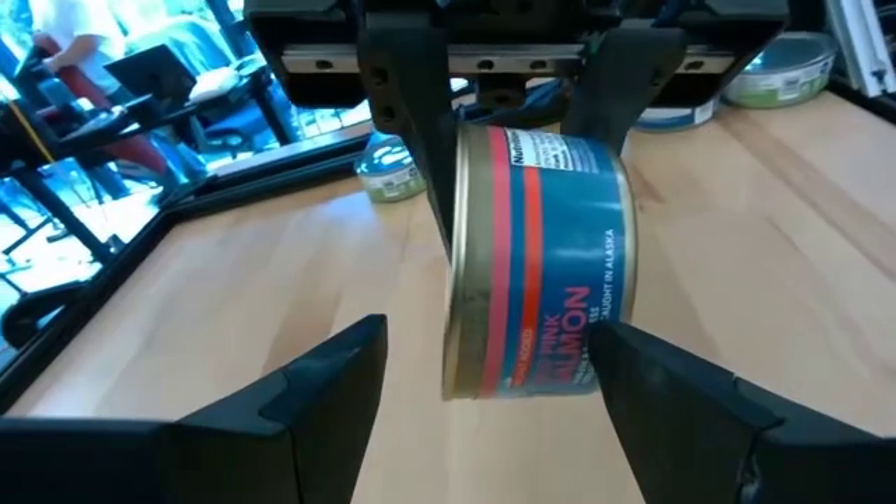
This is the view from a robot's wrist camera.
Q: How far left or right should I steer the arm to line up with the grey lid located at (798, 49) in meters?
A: right: 0.275
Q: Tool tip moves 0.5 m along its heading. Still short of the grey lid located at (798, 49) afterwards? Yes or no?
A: no
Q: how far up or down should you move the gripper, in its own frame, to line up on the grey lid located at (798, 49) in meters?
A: up: 0.089
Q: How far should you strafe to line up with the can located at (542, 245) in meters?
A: right: 0.012
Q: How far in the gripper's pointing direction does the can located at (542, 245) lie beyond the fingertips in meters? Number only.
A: 0.007
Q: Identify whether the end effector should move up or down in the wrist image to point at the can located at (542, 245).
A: up
